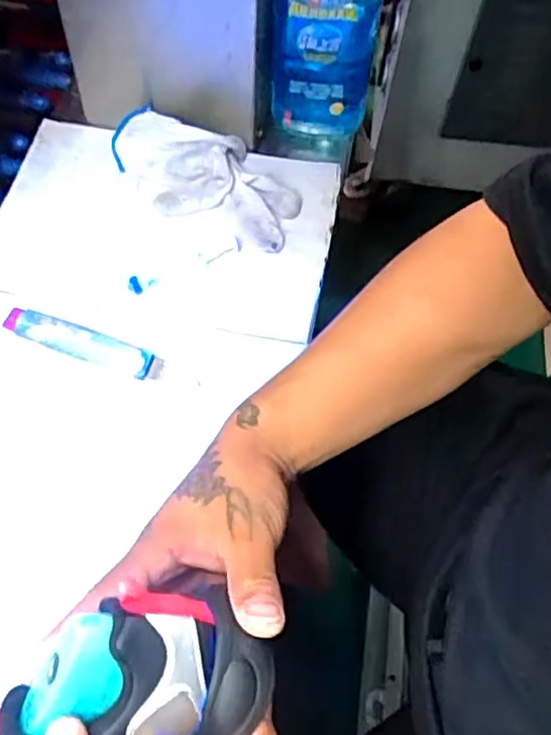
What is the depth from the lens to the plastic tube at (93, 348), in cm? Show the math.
Edge pixels: (6, 317), (161, 371)
Physical size parallel to the image plane ≈ 13.2 cm
Size in the image = √((161 − 6)² + (371 − 317)²) = 164 px
Focal length ≈ 670 px
Depth = focal length × physical size ÷ size in the image = 670 × 13.2 ÷ 164 = 53.9 cm
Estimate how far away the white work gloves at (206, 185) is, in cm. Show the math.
Edge pixels: (113, 134), (285, 242)
Physical size parallel to the image plane ≈ 18.3 cm
Size in the image = √((285 − 113)² + (242 − 134)²) = 203 px
Depth = focal length × physical size ÷ size in the image = 670 × 18.3 ÷ 203 = 60.4 cm
